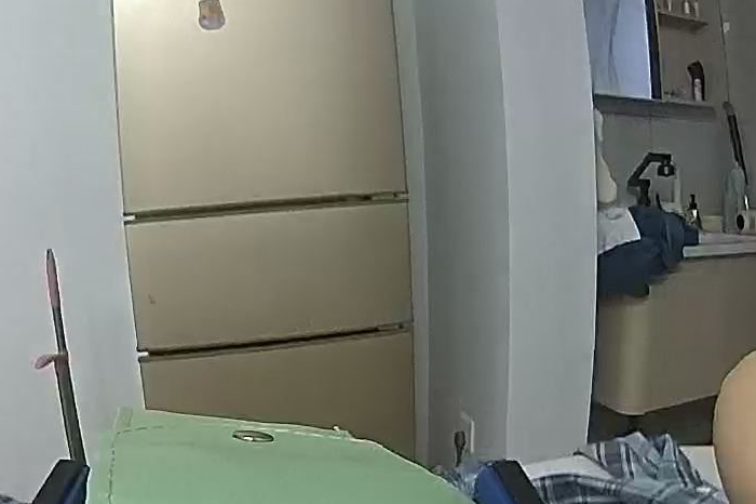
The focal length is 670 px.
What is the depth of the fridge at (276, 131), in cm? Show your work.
Real size: about 51.0 cm
Edge pixels: (120, 139), (400, 125)
Size in pixels = sqrt((400 - 120)^2 + (139 - 125)^2) = 280 px
Distance from the camera = focal length * real size / size in pixels = 670 * 51.0 / 280 = 122.0 cm
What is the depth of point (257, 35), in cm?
112.4
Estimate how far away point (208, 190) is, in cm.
115.4
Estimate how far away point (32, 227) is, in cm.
158.7
